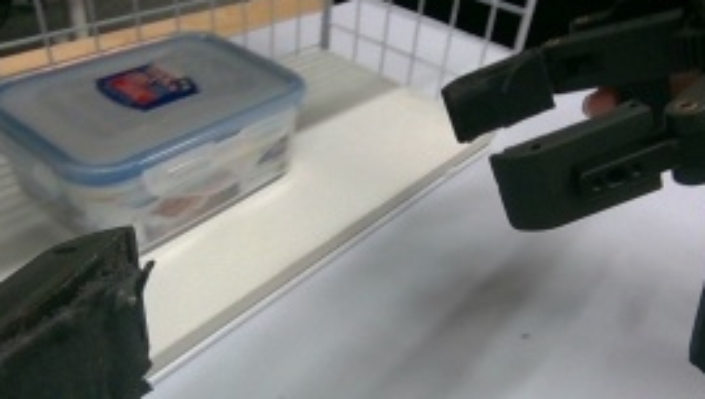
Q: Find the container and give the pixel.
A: [144, 129]
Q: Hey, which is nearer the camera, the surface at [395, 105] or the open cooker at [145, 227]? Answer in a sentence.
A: No open cooker in view, so I can't say.
